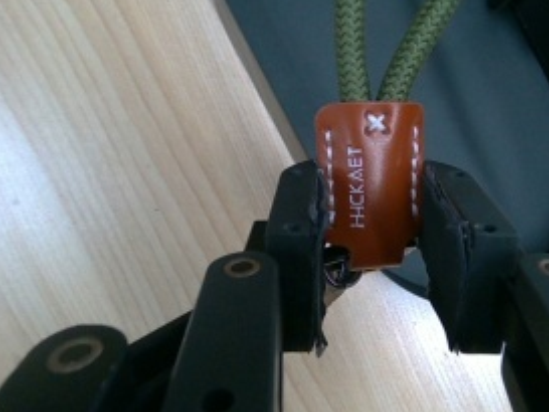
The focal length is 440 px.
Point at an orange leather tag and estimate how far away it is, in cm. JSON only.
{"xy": [369, 141], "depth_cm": 9.5}
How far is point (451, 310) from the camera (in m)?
0.08
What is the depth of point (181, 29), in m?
0.24
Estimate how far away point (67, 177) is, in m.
0.24
